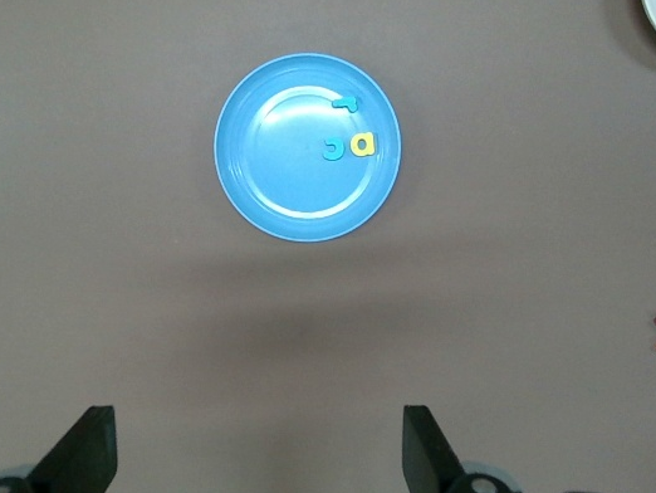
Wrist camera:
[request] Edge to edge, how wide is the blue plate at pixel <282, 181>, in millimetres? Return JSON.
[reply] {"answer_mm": 200}
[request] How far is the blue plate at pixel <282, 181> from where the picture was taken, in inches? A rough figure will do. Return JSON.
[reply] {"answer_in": 21}
